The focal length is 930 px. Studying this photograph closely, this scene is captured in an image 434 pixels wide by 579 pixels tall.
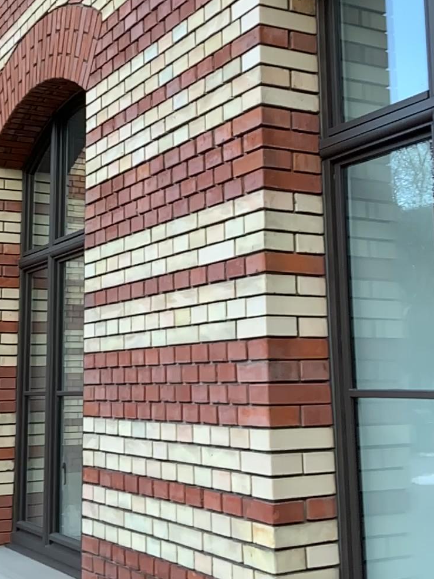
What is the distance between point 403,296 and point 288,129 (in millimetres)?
767

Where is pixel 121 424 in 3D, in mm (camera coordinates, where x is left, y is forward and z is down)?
(398, 3937, 556)

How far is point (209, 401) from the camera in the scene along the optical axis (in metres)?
3.30

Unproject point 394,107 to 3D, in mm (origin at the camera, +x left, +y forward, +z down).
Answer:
(-573, 2983, -588)

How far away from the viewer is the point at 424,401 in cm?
330

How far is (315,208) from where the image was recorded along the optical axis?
3.01 m

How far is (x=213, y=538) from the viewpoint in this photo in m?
3.25

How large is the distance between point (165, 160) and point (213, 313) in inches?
28.6

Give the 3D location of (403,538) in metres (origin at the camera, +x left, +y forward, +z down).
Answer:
(-0.63, 3.27, 0.84)

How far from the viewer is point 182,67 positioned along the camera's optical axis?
3.55 m

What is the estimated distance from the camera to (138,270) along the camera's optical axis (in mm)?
3816

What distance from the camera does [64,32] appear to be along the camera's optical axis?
484 cm

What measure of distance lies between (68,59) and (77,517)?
7.48ft

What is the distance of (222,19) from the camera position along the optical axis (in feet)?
10.8

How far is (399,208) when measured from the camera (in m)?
3.42
